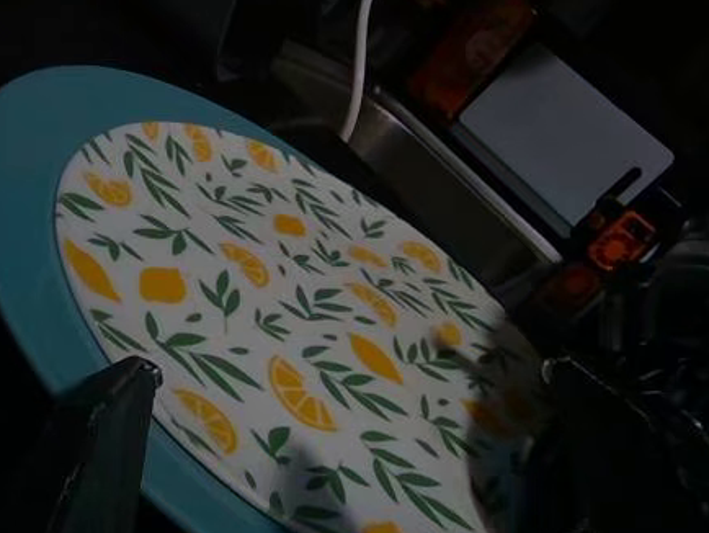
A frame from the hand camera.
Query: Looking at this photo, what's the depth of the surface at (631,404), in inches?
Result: about 3.5 in
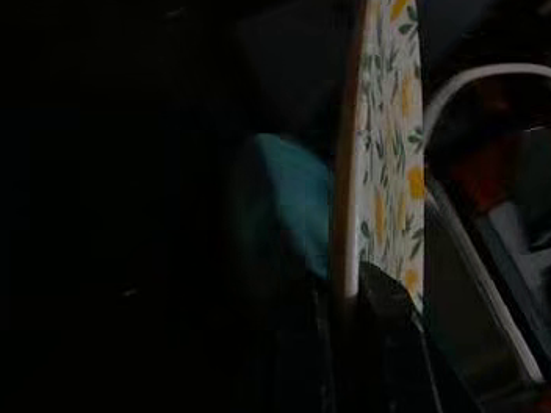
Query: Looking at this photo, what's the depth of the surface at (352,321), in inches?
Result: about 3.6 in
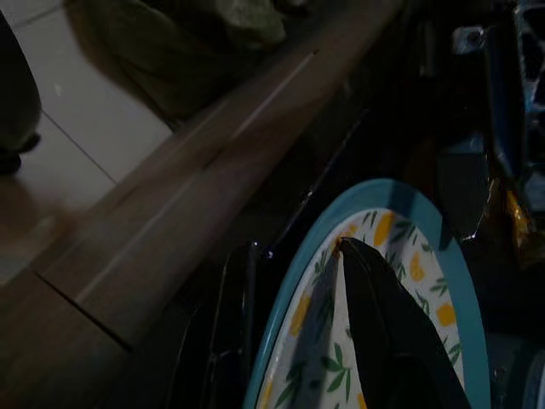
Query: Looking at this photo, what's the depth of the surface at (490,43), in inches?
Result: about 4.7 in
